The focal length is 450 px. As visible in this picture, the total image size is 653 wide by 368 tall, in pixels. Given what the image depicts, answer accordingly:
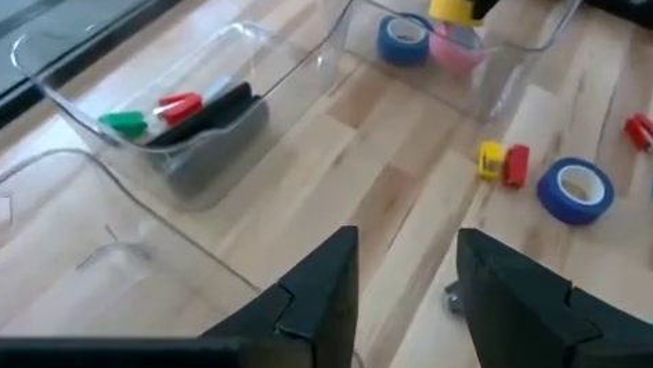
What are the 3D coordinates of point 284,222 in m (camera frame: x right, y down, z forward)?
(-0.036, 0.033, 0.400)

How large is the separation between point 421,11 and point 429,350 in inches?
16.54

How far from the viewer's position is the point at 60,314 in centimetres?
35.3

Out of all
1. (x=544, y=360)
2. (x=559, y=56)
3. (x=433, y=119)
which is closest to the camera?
(x=544, y=360)

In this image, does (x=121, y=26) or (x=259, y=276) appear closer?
(x=259, y=276)

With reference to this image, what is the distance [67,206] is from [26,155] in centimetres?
7.3

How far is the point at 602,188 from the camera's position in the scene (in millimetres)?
398

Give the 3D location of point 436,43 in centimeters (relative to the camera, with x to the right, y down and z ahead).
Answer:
(12.1, -15.4, 47.8)

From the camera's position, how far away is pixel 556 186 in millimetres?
398

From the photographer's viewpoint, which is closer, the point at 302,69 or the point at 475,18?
the point at 475,18

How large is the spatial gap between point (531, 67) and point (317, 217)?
0.329 metres

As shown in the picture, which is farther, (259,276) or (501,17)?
(501,17)

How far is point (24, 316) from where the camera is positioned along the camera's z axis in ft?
1.154

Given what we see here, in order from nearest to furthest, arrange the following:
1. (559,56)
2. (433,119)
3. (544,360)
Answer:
1. (544,360)
2. (433,119)
3. (559,56)

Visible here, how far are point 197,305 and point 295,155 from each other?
0.529ft

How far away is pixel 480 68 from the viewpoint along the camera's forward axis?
1.660ft

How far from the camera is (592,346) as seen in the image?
0.053 m

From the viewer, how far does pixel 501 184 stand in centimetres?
42.8

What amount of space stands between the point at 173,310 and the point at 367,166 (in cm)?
20.9

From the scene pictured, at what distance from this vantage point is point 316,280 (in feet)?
0.249

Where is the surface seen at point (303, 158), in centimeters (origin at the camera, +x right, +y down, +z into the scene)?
(-2.1, -2.5, 43.8)

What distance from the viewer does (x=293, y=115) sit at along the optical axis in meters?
0.465

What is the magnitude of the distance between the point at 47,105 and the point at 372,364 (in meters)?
0.394
